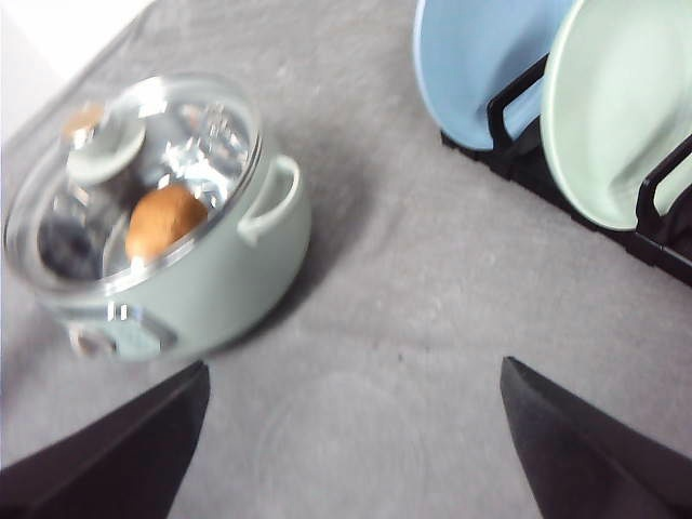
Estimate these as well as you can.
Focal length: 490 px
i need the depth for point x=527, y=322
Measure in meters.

~0.393 m

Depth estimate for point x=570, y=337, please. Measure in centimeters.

~37.8 cm

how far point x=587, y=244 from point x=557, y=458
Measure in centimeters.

~36.1 cm

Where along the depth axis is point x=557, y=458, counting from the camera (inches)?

~3.9 in

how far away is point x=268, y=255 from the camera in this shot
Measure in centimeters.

~40.8 cm

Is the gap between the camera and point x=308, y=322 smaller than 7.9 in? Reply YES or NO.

NO

